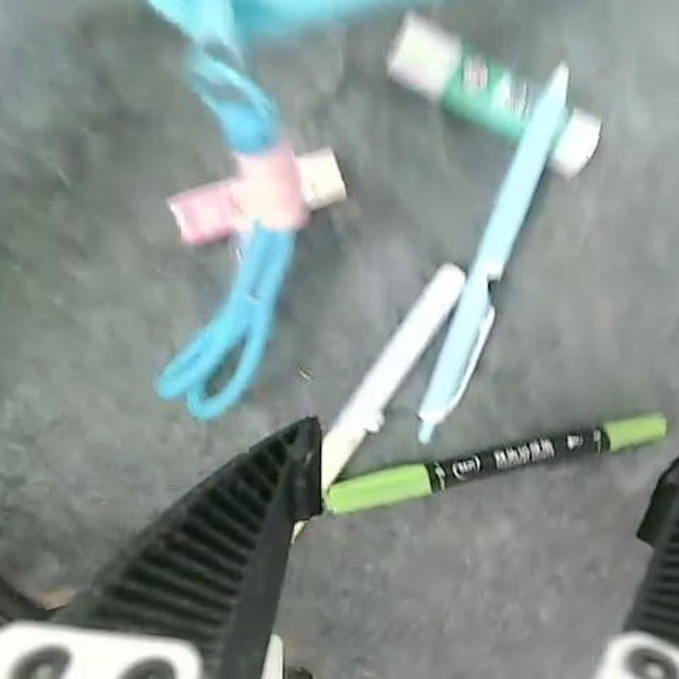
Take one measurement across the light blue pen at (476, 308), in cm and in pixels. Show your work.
Physical span: about 15.5 cm
Opposite edges: (429, 440), (564, 65)
Span in pixels = sqrt((564 - 429)^2 + (440 - 65)^2) = 399 px
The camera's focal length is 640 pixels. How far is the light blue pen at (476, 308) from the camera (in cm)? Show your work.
Depth = focal length * physical span / span in pixels = 640 * 15.5 / 399 = 24.9 cm
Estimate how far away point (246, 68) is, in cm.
23.2
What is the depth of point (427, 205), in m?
0.245
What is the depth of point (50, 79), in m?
0.225
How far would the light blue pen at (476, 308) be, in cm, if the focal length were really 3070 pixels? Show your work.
Depth = focal length * physical span / span in pixels = 3070 * 15.5 / 399 = 119.3 cm
